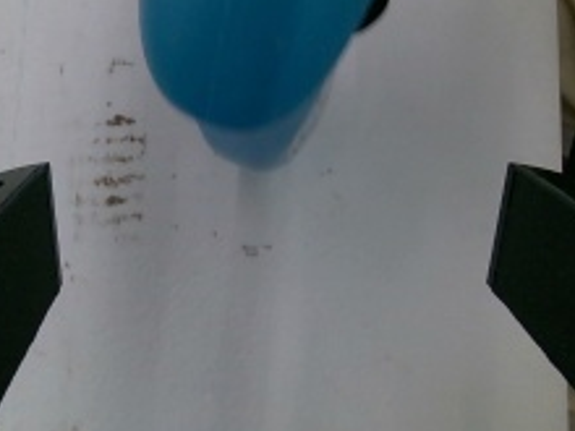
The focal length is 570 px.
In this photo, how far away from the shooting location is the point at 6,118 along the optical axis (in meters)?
0.31

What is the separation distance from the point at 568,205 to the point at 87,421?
0.29 m

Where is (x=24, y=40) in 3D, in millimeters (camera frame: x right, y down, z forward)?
(-155, -103, 313)

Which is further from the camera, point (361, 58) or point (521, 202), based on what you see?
point (361, 58)

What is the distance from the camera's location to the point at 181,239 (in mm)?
309

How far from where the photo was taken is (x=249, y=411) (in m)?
0.31

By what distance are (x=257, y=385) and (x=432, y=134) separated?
0.16 meters

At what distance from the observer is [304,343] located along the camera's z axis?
1.009 feet

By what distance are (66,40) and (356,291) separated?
21.7 centimetres

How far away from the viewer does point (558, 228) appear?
0.303 feet

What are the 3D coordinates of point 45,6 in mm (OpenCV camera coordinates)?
(-143, -123, 314)

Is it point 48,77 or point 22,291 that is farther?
point 48,77

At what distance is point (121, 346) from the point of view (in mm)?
307

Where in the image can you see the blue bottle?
[260, 14]

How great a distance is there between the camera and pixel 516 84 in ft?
1.03

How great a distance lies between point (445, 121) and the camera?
31.3 centimetres

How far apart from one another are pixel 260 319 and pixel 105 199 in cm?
10.8
